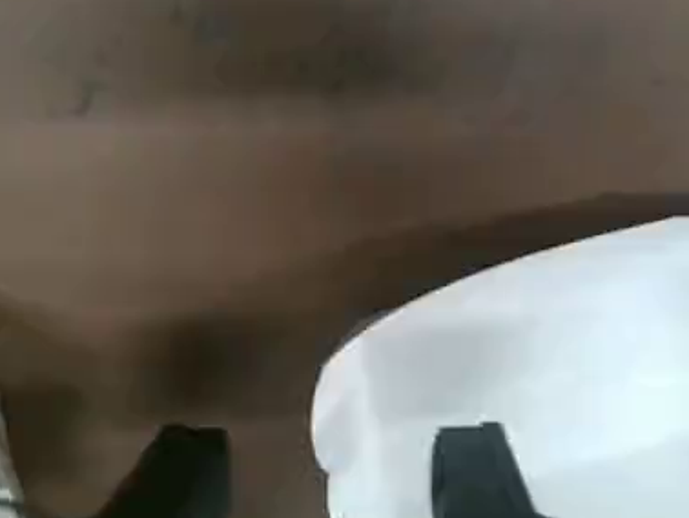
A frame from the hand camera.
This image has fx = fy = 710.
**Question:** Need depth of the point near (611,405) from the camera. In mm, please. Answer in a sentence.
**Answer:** The distance from the camera to the point near (611,405) is 216 mm.

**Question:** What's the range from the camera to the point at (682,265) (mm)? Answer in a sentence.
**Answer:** The image puts the point at (682,265) at a depth of 201 mm.

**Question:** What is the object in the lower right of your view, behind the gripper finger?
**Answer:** It's a smooth white object with a curved edge, possibly cloth, paper or plastic, but I can't tell exactly what it is.

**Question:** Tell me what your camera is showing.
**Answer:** My camera shows a blurry brown surface with part of a large white object on it, and two dark gripper fingertips at the bottom.

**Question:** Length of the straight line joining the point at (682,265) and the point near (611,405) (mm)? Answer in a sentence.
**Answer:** Taking depth into account, the point at (682,265) and the point near (611,405) are 49 mm apart.

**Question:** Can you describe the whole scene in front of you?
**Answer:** I'm looking at a brown, wood-like surface with darker, shadowy patches across it. A white item with a curved edge fills much of the lower right, and a sliver of something pale shows at the lower left edge. The dark tips of my gripper reach in from the bottom, and the picture is quite blurry.

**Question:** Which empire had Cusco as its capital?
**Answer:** The Inca Empire

